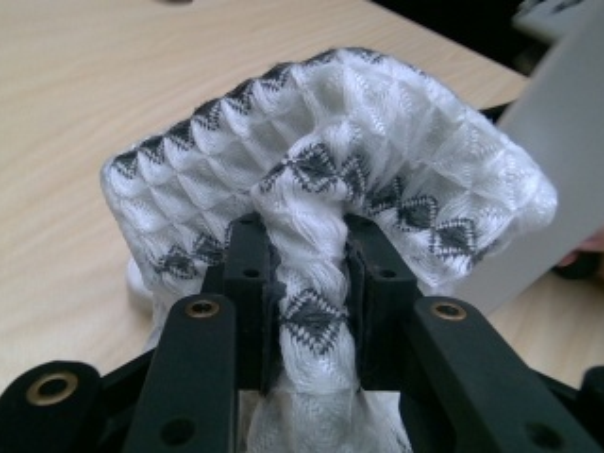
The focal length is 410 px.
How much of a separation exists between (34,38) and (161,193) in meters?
0.315

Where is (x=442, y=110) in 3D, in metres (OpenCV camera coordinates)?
(0.031, -0.026, 0.093)

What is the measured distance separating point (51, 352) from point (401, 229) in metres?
0.156

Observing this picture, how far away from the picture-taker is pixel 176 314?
0.068m

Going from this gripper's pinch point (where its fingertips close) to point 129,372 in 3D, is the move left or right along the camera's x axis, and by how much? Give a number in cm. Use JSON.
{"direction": "left", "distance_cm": 2.8}

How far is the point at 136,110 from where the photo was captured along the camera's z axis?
28.9 cm

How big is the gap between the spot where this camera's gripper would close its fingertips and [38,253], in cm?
15.5

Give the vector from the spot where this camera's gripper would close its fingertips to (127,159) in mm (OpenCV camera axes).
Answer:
(-51, -27, 1)

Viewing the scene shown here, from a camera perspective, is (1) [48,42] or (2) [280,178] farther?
(1) [48,42]

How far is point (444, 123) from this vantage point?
0.307 ft

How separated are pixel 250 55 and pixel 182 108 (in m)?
0.115

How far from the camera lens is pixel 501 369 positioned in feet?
0.196

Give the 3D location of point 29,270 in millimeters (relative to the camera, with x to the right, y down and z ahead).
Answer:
(-132, 22, 188)

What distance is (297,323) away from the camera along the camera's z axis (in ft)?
0.260

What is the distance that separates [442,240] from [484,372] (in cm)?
4.4

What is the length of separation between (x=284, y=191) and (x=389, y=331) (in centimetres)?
3.5

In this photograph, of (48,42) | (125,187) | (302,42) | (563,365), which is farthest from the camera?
(302,42)

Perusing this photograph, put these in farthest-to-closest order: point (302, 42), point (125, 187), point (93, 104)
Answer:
1. point (302, 42)
2. point (93, 104)
3. point (125, 187)

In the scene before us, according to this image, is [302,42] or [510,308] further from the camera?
[302,42]

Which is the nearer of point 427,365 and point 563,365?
point 427,365

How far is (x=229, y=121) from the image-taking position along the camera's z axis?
0.322 feet

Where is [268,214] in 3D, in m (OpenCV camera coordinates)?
(-0.007, -0.003, 0.088)

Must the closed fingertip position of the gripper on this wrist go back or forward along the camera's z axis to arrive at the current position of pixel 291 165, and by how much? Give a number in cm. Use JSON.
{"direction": "back", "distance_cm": 2.7}

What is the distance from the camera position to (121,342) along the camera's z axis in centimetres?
17.7

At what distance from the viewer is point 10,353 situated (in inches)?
6.35

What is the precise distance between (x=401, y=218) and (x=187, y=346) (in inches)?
2.45

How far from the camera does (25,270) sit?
0.187m
